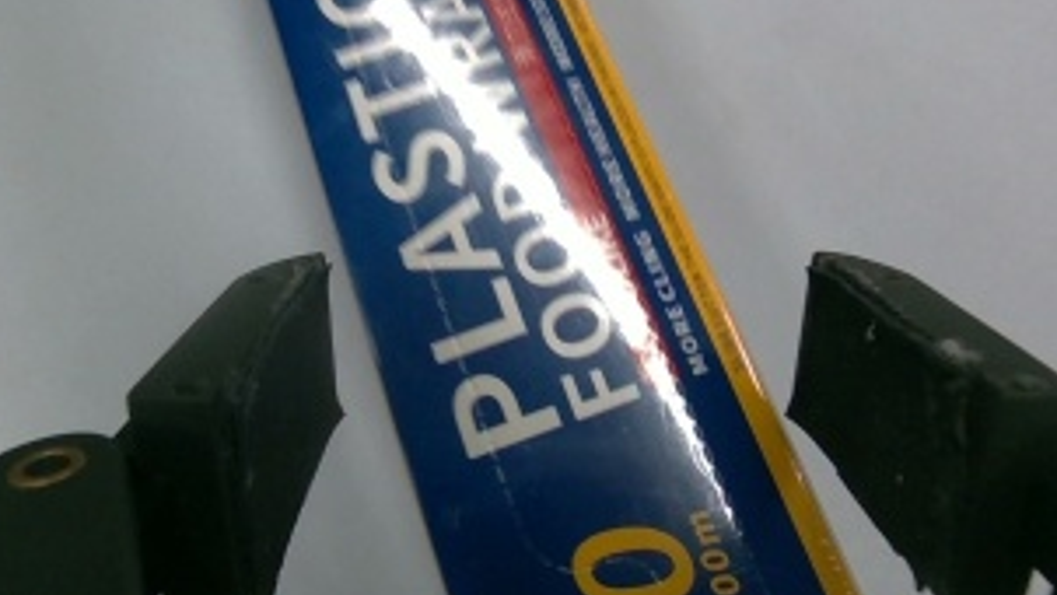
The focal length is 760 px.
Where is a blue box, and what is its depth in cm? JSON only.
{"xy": [537, 351], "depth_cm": 10.6}
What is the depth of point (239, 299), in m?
0.087
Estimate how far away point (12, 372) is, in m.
0.163
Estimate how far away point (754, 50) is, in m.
0.179
